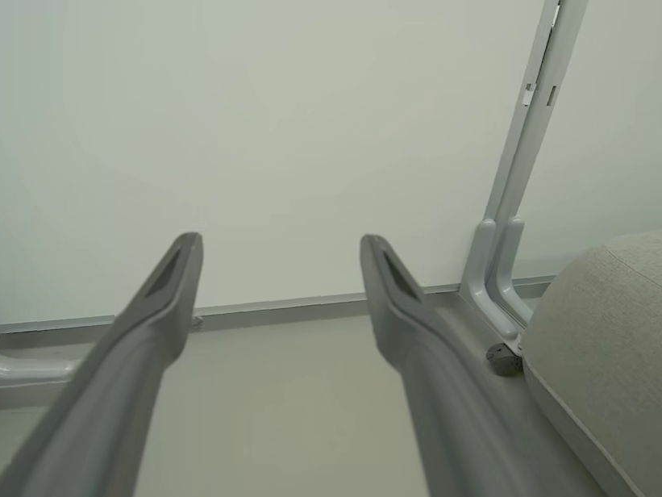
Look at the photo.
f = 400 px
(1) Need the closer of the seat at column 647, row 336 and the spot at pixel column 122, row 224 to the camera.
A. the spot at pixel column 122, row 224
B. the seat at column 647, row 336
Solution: B. the seat at column 647, row 336
